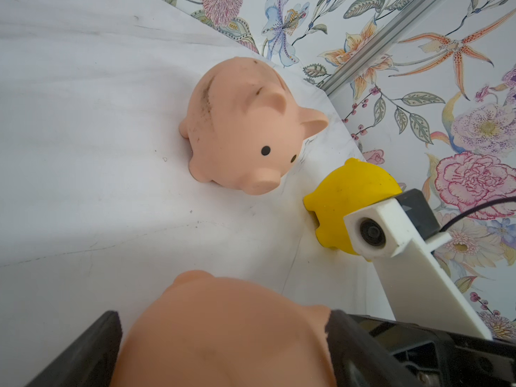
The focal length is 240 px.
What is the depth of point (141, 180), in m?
0.191
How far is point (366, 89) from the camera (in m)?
0.704
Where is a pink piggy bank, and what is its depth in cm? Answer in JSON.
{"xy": [245, 125], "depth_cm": 17.4}
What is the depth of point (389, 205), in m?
0.141
